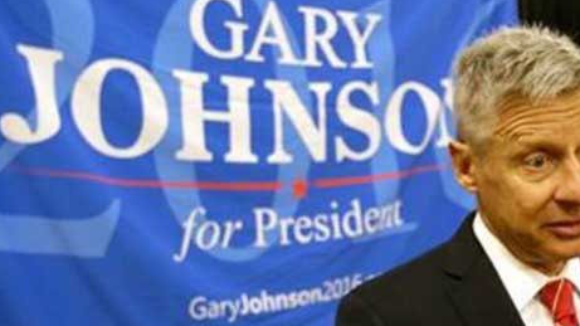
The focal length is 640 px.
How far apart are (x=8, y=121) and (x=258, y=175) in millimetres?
675

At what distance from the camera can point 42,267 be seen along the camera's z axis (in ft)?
4.80

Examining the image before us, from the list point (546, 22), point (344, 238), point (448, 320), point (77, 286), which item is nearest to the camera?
point (448, 320)

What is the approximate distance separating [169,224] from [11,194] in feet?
1.29

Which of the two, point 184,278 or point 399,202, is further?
point 399,202

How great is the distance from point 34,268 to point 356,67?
1119 millimetres

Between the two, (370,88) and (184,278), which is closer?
(184,278)

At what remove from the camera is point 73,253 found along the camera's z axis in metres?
1.50

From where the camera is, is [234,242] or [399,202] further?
[399,202]

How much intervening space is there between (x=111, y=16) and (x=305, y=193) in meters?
0.74

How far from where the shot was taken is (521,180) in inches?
33.3

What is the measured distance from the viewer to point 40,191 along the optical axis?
1463mm

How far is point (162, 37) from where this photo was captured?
65.3 inches

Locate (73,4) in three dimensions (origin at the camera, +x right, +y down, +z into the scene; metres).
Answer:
(-0.51, -0.38, 1.52)

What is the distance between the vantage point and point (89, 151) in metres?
1.53

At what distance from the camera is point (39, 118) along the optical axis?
146 centimetres

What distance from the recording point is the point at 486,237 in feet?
3.02

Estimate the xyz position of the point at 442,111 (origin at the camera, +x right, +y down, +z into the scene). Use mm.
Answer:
(533, -181, 2237)

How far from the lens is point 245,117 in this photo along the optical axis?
1778 millimetres

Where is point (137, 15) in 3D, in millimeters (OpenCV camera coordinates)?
(-387, -374, 1624)

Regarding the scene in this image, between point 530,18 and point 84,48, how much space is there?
197 cm

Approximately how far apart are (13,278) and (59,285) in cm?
11

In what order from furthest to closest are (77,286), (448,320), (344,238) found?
(344,238) → (77,286) → (448,320)
